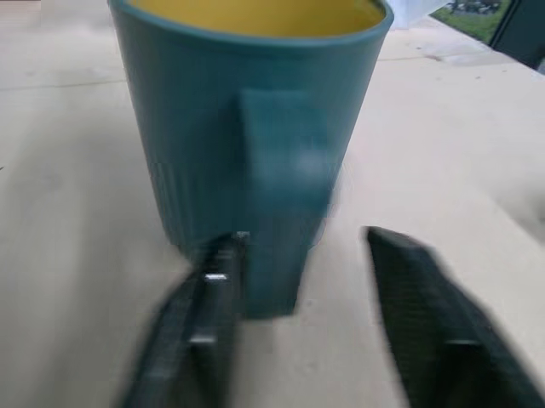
Of the two, point x=46, y=299 and point x=266, y=134, which is closest to the camera?

Point x=266, y=134.

Which one is closer to the lens, point x=84, y=371 or point x=516, y=82, in this image?

Point x=84, y=371.

Am I right that point x=78, y=343 is closer to the camera than point x=60, y=174, or not? Answer yes or no.

Yes.

What's the camera depth reading for point x=274, y=119?

72 mm.

Tell me the distance between point x=84, y=371 and point x=60, y=174.

100 mm.

What's the length of the vector from point x=46, y=299 to point x=266, y=134?

106 mm.

